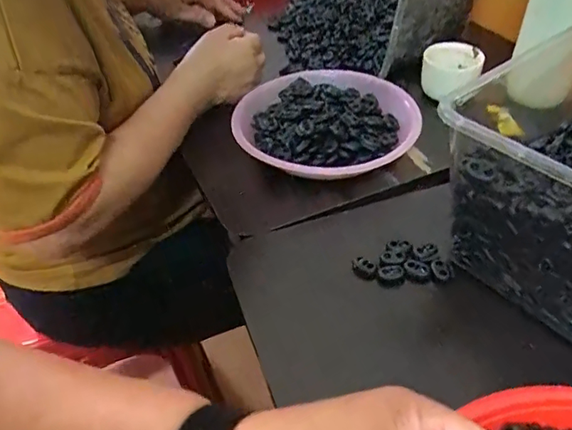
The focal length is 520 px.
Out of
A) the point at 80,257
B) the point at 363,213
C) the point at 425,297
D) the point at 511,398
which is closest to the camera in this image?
the point at 511,398

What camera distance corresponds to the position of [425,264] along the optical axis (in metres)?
0.431

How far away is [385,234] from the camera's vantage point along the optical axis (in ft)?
1.472

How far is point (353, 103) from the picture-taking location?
0.567 metres

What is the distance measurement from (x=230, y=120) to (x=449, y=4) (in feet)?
1.131

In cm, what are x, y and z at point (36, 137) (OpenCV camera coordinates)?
(-20.9, -6.5, 43.5)

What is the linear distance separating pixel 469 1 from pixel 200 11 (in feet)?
1.496

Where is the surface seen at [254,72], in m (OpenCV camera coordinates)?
(-0.039, -0.175, 0.635)

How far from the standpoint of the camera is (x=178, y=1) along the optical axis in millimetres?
812

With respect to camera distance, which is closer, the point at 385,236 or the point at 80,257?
the point at 385,236

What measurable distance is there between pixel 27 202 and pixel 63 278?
19.2 cm

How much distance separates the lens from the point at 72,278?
1.987 ft

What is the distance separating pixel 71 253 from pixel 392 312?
36.0 centimetres

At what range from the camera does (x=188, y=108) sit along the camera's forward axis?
59.2 centimetres

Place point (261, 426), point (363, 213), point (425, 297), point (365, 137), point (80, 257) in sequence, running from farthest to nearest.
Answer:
1. point (80, 257)
2. point (365, 137)
3. point (363, 213)
4. point (425, 297)
5. point (261, 426)

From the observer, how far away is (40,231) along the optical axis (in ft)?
1.492

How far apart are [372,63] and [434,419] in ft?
1.739

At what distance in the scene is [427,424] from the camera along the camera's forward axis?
210 millimetres

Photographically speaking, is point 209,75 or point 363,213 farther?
point 209,75

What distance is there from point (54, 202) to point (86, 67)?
0.118m

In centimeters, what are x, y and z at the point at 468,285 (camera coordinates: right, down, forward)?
(14.6, 5.6, 41.5)

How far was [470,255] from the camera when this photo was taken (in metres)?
0.412
